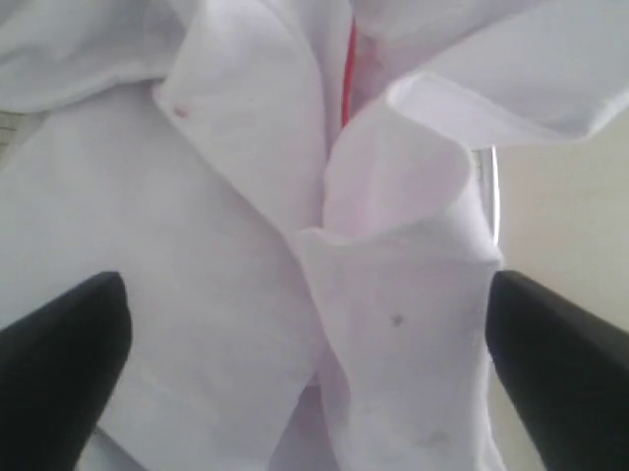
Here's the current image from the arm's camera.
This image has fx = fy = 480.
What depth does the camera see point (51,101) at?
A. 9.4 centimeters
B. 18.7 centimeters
B. 18.7 centimeters
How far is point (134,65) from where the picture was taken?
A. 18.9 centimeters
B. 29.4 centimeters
A. 18.9 centimeters
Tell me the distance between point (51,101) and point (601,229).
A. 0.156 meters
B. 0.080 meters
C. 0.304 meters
C. 0.304 meters
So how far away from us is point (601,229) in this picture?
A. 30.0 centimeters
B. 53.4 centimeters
A. 30.0 centimeters
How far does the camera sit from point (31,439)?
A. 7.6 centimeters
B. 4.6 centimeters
A. 7.6 centimeters
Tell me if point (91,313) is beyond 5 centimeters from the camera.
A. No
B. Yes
B. Yes
